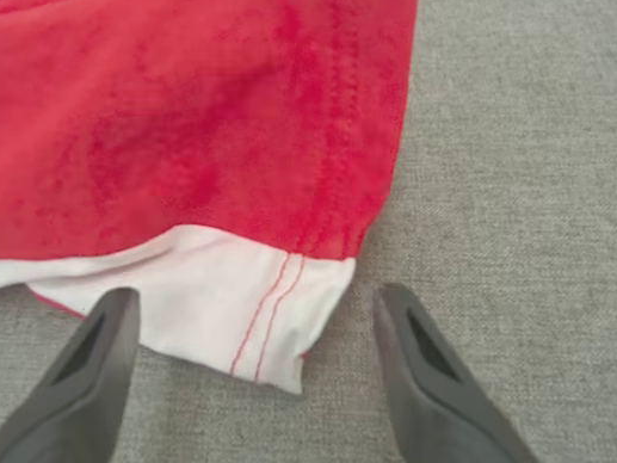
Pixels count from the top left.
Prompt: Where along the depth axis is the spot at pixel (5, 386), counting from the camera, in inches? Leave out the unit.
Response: 5.3

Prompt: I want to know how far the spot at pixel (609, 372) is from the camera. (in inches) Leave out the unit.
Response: 5.2

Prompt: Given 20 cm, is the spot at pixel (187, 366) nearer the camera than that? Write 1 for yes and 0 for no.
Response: 1

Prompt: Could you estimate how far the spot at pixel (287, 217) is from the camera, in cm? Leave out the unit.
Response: 13.1

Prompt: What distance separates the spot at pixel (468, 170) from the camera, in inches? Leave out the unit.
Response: 6.7

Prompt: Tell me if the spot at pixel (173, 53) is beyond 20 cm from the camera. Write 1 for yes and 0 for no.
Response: 0

